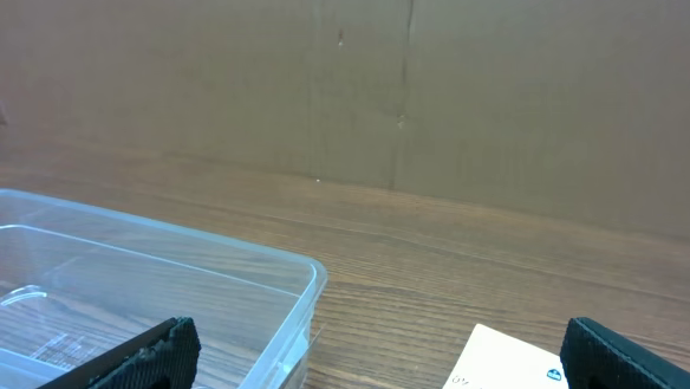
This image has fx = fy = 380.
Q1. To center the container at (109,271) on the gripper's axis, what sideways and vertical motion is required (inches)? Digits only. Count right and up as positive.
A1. -9.4, -5.1

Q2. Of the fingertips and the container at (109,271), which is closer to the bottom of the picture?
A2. the fingertips

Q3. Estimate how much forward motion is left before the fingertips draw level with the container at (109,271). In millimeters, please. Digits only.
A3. 210

